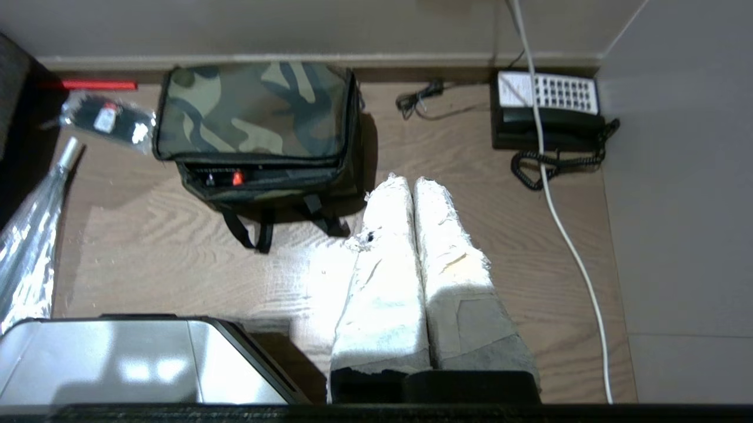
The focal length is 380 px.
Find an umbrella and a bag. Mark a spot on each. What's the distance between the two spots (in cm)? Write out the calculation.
Umbrella: pixel (30, 232), depth ≈ 74.4 cm
Bag: pixel (257, 133), depth ≈ 61.6 cm
Difference in the image plane ≈ 52.1 cm
Depth difference = 74.4 − 61.6 = 12.8 cm
Total distance = √(difference in the image plane² + depth difference²) = √(52.1² + 12.8²) = 53.6 cm
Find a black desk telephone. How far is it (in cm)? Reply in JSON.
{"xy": [573, 124], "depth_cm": 71.9}
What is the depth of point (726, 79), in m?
0.477
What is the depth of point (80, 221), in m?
0.769
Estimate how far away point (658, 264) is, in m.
0.598
